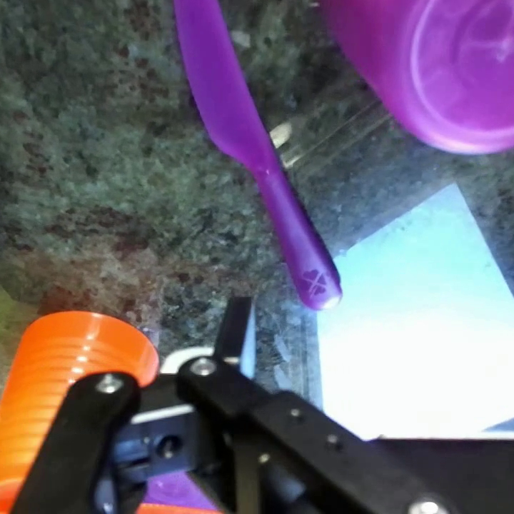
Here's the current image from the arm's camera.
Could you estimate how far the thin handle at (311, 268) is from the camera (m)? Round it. 0.26 m
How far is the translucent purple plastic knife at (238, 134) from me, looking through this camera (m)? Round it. 0.21 m
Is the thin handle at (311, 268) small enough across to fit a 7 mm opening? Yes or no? No
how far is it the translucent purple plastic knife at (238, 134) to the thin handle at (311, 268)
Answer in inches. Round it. 3 in
